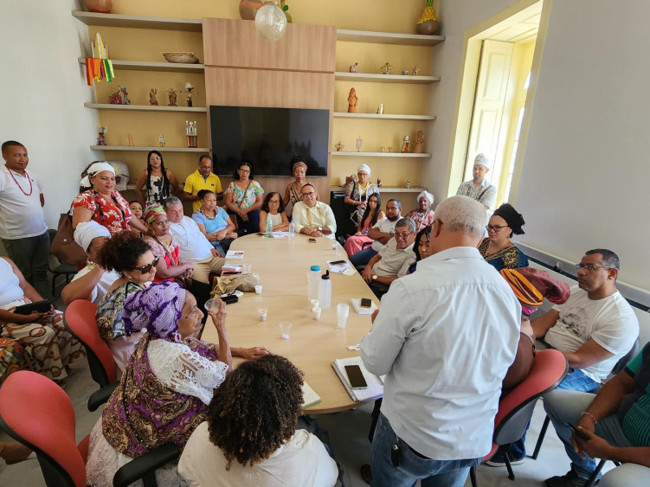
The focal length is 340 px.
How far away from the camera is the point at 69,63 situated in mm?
4073

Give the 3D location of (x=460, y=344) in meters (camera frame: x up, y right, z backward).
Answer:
(-0.30, 0.40, -1.05)

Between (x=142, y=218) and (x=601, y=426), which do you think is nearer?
(x=601, y=426)

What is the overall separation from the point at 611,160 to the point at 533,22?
6.64 ft

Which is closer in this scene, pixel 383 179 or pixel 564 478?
pixel 564 478

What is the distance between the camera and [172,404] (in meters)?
1.17

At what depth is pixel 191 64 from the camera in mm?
4530

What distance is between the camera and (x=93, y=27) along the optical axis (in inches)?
179

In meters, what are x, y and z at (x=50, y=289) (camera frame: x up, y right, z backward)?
(-0.47, -2.82, -3.39)

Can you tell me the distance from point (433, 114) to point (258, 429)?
5459 mm

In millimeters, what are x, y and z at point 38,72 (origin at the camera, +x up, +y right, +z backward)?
(1794, -3006, -3446)

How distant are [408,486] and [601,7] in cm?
345

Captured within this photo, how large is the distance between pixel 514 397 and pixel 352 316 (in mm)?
871

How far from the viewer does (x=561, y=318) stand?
2240 mm

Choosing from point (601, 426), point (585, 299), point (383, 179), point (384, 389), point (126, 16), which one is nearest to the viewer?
point (384, 389)

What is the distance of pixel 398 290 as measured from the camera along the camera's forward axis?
1.09 m

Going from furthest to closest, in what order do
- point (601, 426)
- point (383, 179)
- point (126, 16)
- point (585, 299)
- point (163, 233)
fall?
point (383, 179) > point (126, 16) > point (163, 233) > point (585, 299) > point (601, 426)

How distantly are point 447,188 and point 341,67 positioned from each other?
2.45 m

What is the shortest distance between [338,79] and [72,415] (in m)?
5.25

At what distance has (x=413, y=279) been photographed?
1.07 m

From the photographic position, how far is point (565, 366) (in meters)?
1.45

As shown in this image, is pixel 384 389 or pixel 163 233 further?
pixel 163 233

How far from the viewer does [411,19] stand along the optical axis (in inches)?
207
